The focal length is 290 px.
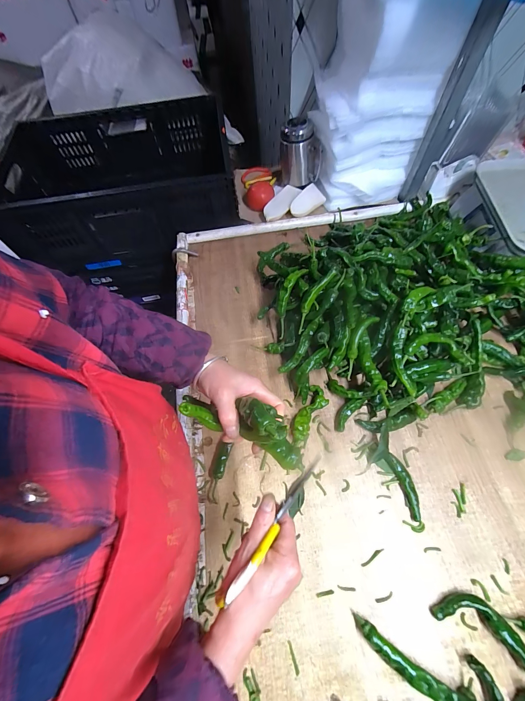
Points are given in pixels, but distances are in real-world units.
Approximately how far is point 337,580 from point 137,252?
870mm

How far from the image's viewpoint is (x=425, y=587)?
419 mm

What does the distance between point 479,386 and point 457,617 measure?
349 millimetres

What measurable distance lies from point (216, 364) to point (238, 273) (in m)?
0.385

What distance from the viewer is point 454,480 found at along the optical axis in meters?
0.475

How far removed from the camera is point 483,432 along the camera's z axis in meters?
0.511

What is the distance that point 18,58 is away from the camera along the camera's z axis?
1506mm

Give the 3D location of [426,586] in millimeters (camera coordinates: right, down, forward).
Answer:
(241, 345, 420)

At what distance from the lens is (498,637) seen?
38.0 cm

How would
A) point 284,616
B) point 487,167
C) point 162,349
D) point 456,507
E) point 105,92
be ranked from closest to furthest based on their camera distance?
point 162,349, point 284,616, point 456,507, point 487,167, point 105,92

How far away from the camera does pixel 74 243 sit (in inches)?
30.52

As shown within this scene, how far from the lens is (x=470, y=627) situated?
395 millimetres

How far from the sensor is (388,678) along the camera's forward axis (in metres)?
0.378

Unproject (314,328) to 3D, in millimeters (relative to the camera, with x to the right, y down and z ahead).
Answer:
(97, -40, 537)

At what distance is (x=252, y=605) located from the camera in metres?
0.266

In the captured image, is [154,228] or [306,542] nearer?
[306,542]

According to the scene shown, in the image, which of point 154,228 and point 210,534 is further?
point 154,228

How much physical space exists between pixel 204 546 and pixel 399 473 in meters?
0.333

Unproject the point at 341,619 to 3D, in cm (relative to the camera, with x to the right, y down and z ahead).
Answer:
(11.2, 38.0, 40.5)

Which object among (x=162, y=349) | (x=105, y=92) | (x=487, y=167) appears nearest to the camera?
(x=162, y=349)

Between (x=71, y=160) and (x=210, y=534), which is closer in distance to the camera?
(x=210, y=534)

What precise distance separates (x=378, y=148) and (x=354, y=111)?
4.78 inches

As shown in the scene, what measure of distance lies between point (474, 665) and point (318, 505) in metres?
0.256
